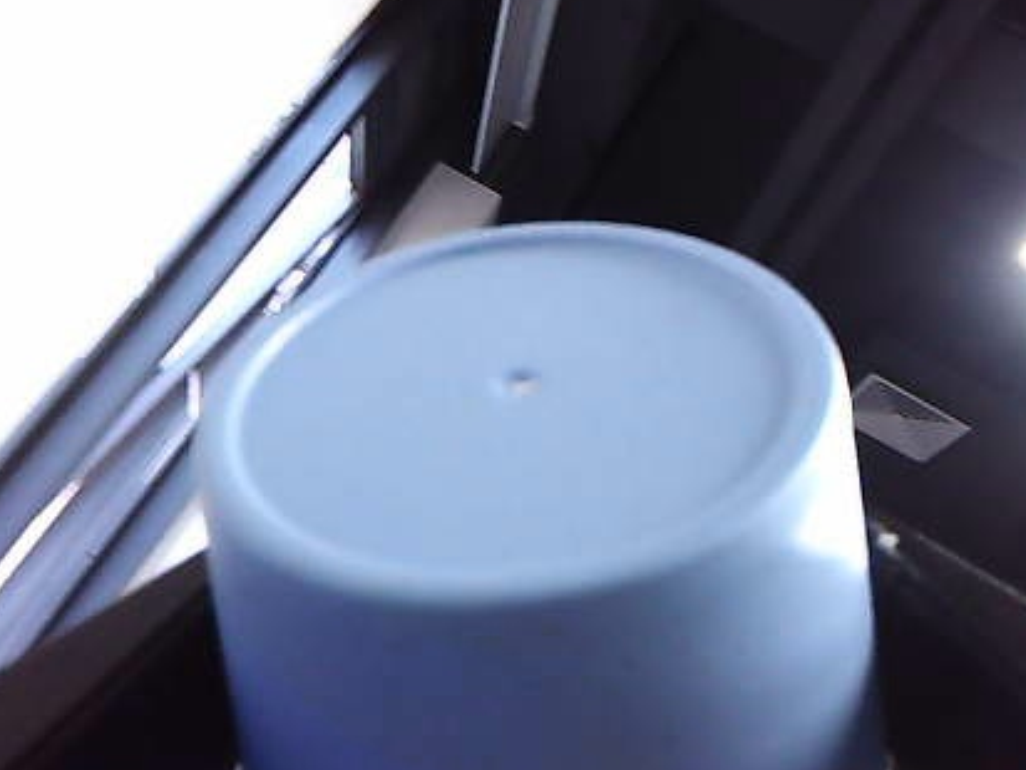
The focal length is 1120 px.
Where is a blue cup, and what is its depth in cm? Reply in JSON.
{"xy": [532, 567], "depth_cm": 8.1}
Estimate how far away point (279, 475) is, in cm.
9.0
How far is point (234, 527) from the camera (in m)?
0.09
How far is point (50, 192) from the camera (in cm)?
117.2
